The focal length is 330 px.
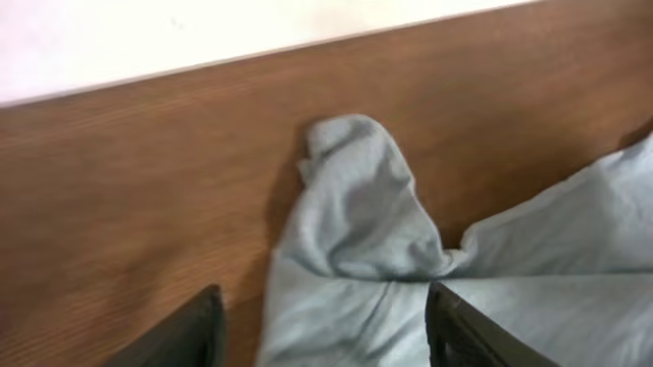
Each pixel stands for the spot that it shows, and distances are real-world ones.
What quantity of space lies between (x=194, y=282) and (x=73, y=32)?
5.46 inches

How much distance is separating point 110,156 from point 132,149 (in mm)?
11

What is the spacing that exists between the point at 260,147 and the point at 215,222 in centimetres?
5.4

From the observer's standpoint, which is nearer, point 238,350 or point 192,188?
point 238,350

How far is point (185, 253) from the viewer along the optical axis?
17.0 cm

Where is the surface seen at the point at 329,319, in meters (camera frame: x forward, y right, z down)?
(0.173, 0.000, 0.071)

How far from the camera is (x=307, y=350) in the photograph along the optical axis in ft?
0.54

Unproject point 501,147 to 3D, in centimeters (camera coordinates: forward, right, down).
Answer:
(24.9, 13.1, -2.8)

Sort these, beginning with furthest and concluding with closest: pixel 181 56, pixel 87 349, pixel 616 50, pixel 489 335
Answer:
pixel 616 50
pixel 181 56
pixel 87 349
pixel 489 335

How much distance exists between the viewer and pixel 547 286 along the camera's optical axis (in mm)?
209

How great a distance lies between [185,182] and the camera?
7.26 inches

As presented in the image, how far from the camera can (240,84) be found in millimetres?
219

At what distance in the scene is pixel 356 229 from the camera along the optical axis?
19.5cm

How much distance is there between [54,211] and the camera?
0.538 ft

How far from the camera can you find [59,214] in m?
0.16

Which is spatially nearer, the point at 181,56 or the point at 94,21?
the point at 94,21

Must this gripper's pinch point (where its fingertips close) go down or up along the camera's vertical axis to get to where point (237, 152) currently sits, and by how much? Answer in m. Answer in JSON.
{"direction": "up", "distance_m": 0.053}

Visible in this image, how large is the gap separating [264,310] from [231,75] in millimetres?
149

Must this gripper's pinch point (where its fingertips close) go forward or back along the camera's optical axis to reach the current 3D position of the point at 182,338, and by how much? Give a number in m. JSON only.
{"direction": "back", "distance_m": 0.026}

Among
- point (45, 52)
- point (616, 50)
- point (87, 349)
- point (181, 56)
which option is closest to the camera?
point (87, 349)

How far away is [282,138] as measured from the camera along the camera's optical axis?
0.688ft

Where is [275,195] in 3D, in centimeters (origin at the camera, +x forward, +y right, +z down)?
(19.3, -3.0, 0.6)

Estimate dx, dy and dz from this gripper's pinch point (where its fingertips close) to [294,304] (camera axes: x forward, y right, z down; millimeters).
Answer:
(77, -17, 29)

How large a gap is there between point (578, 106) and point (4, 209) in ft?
1.34

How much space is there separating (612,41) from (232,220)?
0.42 m

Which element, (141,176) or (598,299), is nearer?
(141,176)

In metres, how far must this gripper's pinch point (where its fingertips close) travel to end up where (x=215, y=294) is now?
0.03
